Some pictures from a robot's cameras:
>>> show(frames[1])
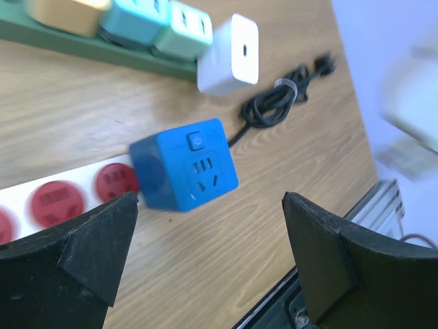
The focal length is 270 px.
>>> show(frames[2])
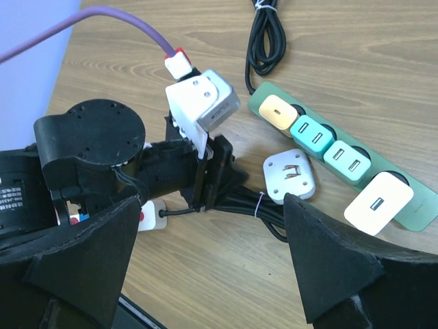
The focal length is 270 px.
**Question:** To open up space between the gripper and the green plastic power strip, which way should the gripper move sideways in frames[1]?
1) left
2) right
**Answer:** 2

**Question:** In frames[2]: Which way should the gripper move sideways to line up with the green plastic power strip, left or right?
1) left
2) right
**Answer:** 2

